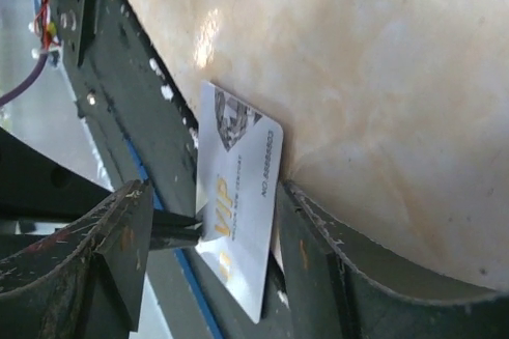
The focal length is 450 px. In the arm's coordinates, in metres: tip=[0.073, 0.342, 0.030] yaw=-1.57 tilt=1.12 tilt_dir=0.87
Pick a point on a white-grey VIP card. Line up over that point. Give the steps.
White-grey VIP card: pixel (241, 135)
Where the gripper would land: (212, 189)
Error right in the image ≈ -0.013 m, ignoring height (the point only appears right of the landing spot because of the viewpoint)
Error up in the image ≈ 0.012 m
Image right, in the arm's axes = (cos(yaw), sin(yaw)) = (cos(-1.57), sin(-1.57)) = (0.001, -1.000)
Image up, in the arm's axes = (-sin(yaw), cos(yaw)) = (1.000, 0.001)
Move = error right × image right + error up × image up = -0.013 × (0.001, -1.000) + 0.012 × (1.000, 0.001) = (0.012, 0.013) m
Goal = tip + move = (0.073, 0.342) + (0.012, 0.013) = (0.085, 0.355) m
Length of the move = √(0.012² + 0.013²) = 0.018 m
Lined up to begin with (within 0.02 m)? 0.018 < 0.02, so yes
